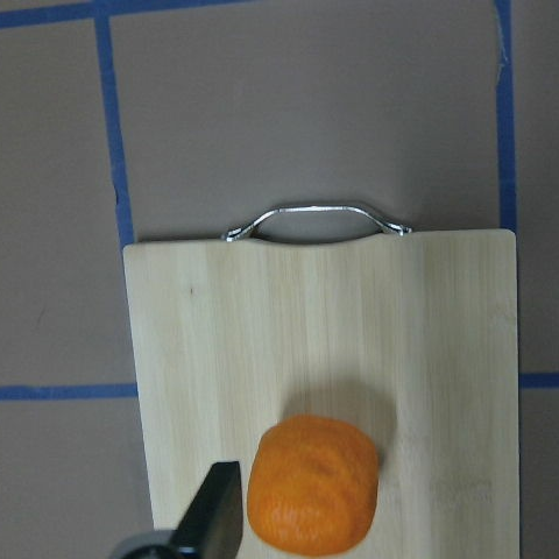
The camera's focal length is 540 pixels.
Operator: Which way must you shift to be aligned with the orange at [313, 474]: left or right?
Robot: left
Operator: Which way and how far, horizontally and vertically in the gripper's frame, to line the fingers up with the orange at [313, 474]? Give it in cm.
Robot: left by 3.6; down by 5.5
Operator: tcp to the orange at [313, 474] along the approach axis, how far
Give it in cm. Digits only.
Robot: 11.4
